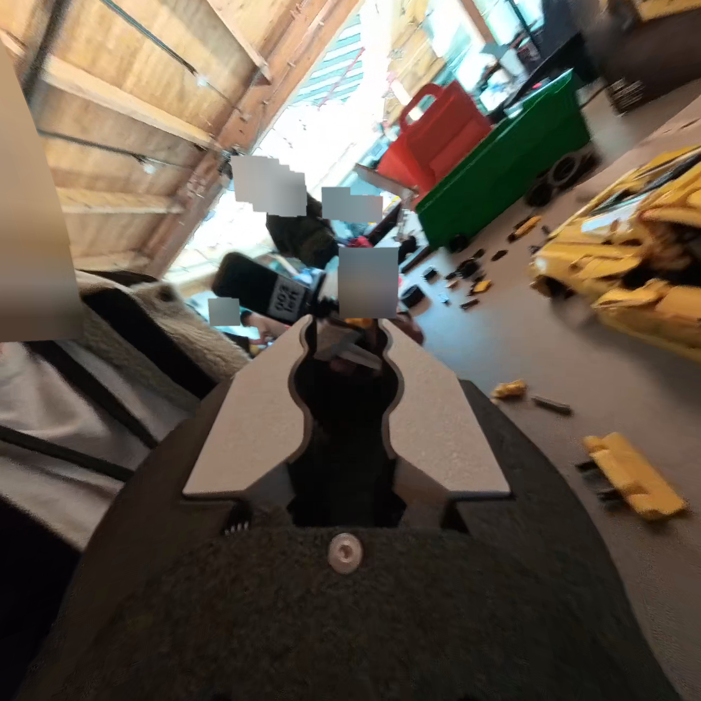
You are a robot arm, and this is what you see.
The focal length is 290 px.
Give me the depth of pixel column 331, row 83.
approximately 485.7 cm
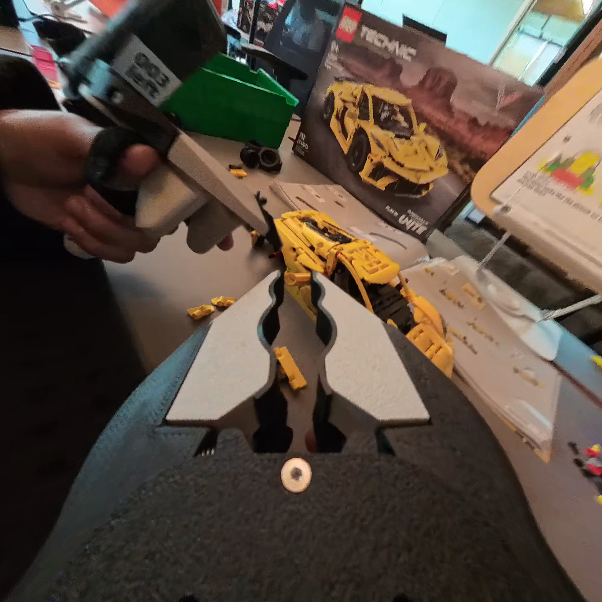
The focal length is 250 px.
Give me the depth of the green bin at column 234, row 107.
approximately 48.9 cm
